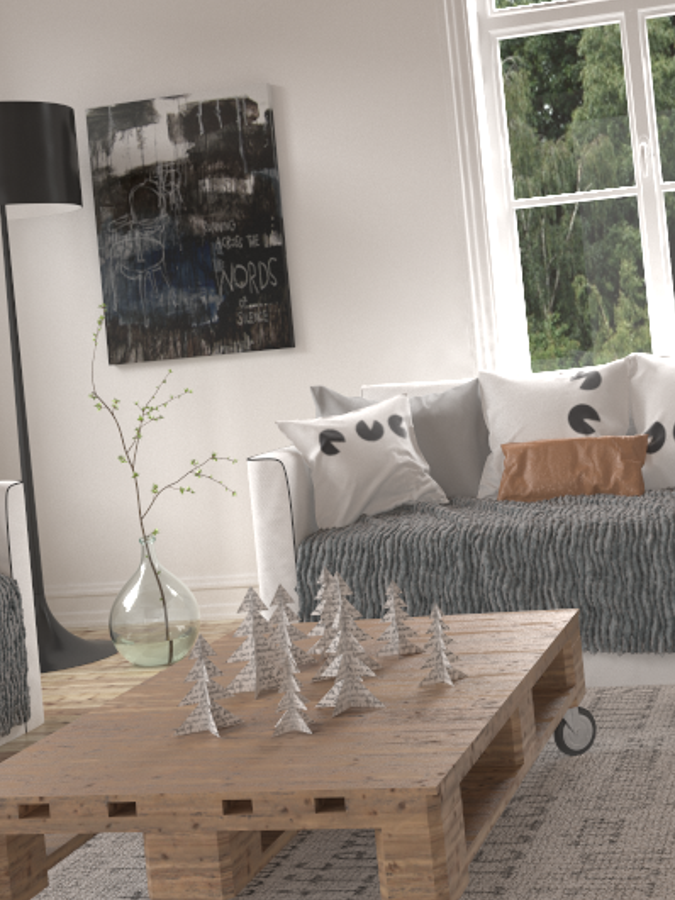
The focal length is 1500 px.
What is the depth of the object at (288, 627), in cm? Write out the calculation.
Endpoints: (281, 584), (314, 667)
Actual size ≈ 17.5 cm
Size in the image = √((314 - 281)² + (667 - 584)²) = 89 px
Distance = focal length × actual size / size in the image = 1500 × 17.5 / 89 = 294.9 cm
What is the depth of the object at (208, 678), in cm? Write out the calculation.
Endpoints: (199, 633), (235, 725)
Actual size ≈ 16.5 cm
Size in the image = √((235 - 199)² + (725 - 633)²) = 99 px
Distance = focal length × actual size / size in the image = 1500 × 16.5 / 99 = 250.0 cm
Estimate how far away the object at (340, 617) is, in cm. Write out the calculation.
Endpoints: (322, 571), (330, 676)
Actual size ≈ 19.8 cm
Size in the image = √((330 - 322)² + (676 - 571)²) = 105 px
Distance = focal length × actual size / size in the image = 1500 × 19.8 / 105 = 282.9 cm
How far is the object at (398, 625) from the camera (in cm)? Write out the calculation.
Endpoints: (390, 581), (417, 653)
Actual size ≈ 15.2 cm
Size in the image = √((417 - 390)² + (653 - 581)²) = 77 px
Distance = focal length × actual size / size in the image = 1500 × 15.2 / 77 = 296.1 cm
